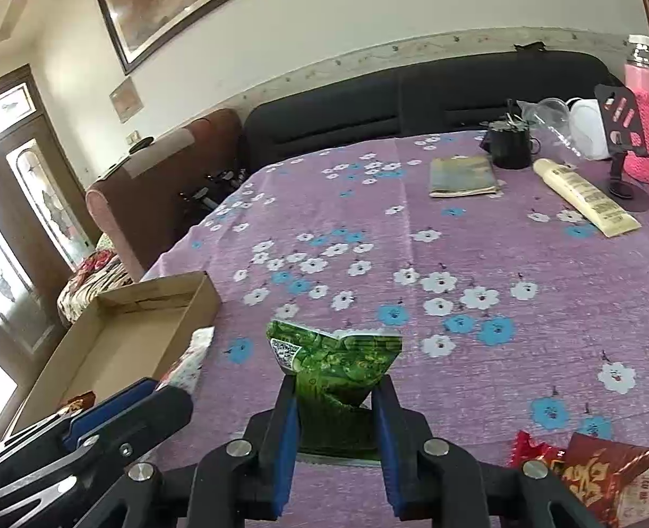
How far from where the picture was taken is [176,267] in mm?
424

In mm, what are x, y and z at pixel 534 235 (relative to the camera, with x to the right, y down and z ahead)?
(185, -30, 248)

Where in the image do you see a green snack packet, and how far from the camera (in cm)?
(334, 365), 11.0 cm

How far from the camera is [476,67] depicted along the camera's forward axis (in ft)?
3.552

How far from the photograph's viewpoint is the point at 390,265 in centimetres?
27.9

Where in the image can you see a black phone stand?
[622, 151]

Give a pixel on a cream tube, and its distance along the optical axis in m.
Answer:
[585, 199], 0.240 m

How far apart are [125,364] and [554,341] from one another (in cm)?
37.7

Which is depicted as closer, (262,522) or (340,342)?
(340,342)

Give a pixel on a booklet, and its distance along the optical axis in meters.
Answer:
(464, 175), 0.370 meters

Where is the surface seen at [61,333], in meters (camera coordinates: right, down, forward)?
(-2.383, 0.539, 2.201)

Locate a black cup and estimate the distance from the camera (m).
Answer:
(510, 143), 0.350 m

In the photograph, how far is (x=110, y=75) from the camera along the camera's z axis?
71.42 inches

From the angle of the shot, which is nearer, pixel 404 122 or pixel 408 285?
pixel 408 285

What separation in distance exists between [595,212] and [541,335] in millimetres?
158

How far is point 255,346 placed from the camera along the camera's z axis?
0.255 m

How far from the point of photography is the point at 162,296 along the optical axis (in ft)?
1.097

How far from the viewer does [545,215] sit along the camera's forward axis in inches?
10.48

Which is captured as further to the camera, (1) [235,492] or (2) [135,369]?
(2) [135,369]

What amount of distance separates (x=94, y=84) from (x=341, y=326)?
116.29 inches

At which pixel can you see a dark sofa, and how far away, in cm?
[419, 98], 121.0 cm

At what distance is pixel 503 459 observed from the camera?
124mm

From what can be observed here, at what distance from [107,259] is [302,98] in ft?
5.520
